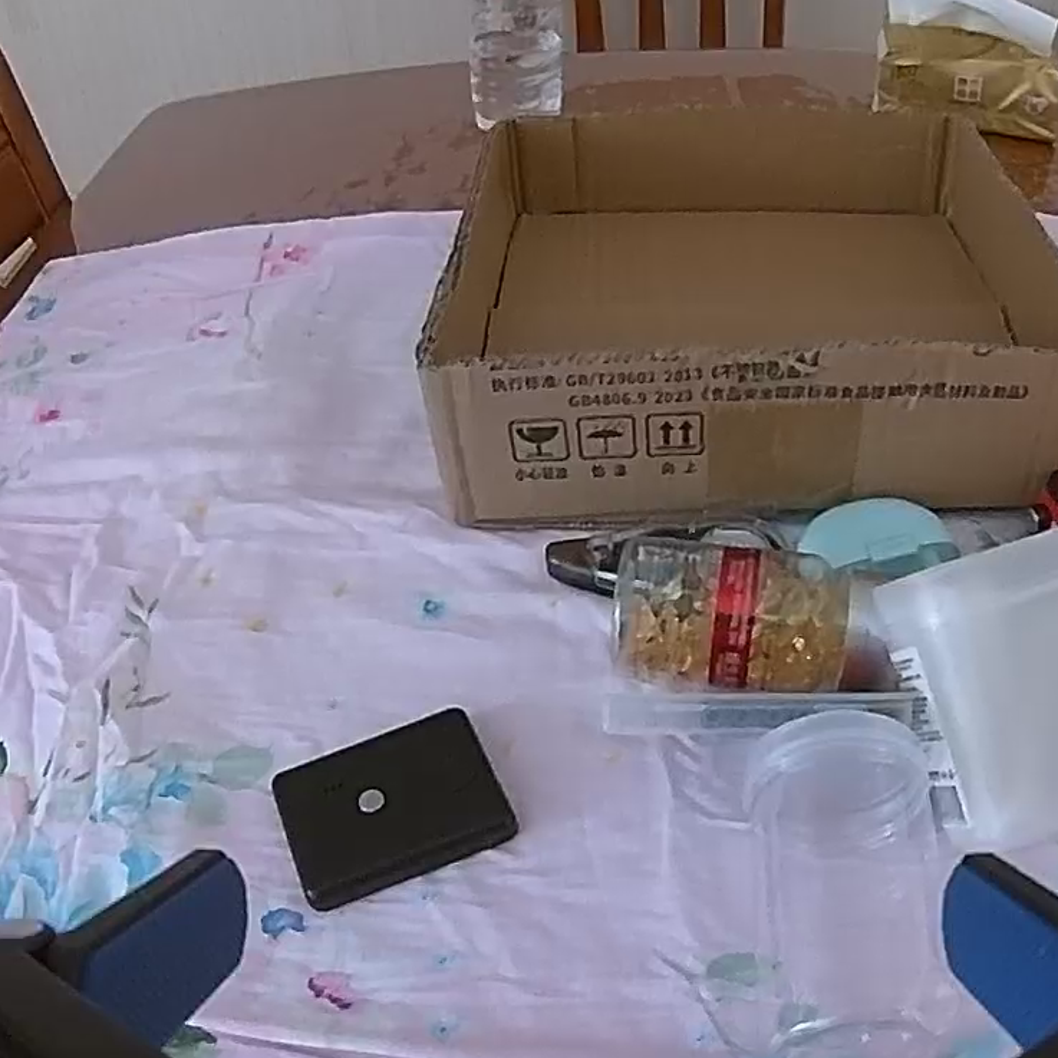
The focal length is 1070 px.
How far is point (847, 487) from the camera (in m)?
0.38
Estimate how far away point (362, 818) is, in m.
0.31
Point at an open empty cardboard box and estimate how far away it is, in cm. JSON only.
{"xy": [761, 428], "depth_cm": 36.5}
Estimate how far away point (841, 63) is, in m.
0.75
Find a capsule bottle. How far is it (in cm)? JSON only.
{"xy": [732, 615], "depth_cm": 31.8}
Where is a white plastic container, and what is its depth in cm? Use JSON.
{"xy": [1019, 686], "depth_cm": 27.9}
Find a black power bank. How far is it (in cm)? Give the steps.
Pixel: (395, 808)
Edges: (288, 848), (494, 768)
Apparent size = sqrt((494 - 288)**2 + (848 - 768)**2) = 221 px
Actual size ~ 6.8 cm
Depth = focal length * actual size / apparent size = 1070 * 6.8 / 221 = 32.9 cm
